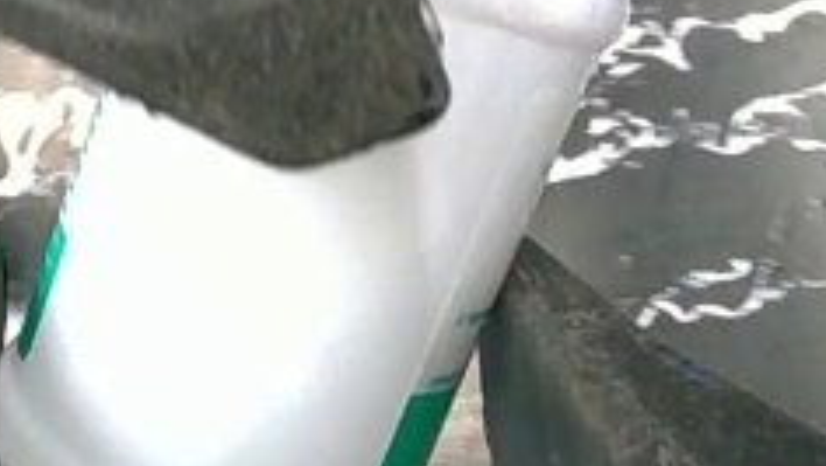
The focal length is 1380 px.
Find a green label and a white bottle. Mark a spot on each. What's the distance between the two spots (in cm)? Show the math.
Green label: at (411, 450), depth ≈ 12.2 cm
White bottle: at (225, 383), depth ≈ 11.7 cm
Offset across the image ≈ 1.8 cm
Depth offset = 12.2 − 11.7 = 0.5 cm
Total distance = √(offset across the image² + depth offset²) = √(1.8² + 0.5²) = 1.9 cm
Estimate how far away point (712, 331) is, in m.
0.303
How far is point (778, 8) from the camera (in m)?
0.310
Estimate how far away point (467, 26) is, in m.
0.110
